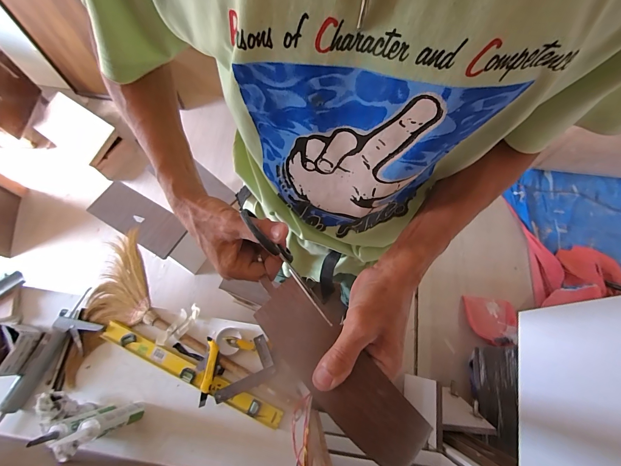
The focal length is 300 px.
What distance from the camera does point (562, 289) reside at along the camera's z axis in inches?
69.82

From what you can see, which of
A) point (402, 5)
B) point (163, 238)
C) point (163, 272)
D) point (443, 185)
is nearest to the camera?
point (402, 5)

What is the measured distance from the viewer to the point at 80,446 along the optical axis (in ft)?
2.676

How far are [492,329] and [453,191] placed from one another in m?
1.808

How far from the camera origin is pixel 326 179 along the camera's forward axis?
297 mm

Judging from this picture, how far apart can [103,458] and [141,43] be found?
1001 mm

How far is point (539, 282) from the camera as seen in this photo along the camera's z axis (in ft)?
6.081

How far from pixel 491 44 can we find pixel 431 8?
0.040m

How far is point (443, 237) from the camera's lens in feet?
0.942

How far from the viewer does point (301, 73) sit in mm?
202

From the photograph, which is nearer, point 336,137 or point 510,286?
point 336,137

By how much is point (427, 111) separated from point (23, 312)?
4.317 ft

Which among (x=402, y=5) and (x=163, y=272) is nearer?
(x=402, y=5)

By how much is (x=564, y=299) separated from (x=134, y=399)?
218.5 cm

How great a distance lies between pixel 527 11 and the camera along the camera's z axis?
14.7 centimetres

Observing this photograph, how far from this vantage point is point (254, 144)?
0.292 metres

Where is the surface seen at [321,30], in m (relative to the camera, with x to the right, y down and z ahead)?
(0.006, -0.118, 0.175)

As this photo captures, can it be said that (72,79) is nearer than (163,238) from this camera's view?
No

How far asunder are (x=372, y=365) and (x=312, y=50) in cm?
23.7

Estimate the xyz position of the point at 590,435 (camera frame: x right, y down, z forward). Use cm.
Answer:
(55.2, 40.0, 59.5)

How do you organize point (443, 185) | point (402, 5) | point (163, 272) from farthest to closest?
point (163, 272), point (443, 185), point (402, 5)

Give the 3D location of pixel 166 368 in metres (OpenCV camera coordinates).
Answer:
(-0.439, 0.411, 0.916)

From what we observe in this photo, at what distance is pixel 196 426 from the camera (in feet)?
2.863
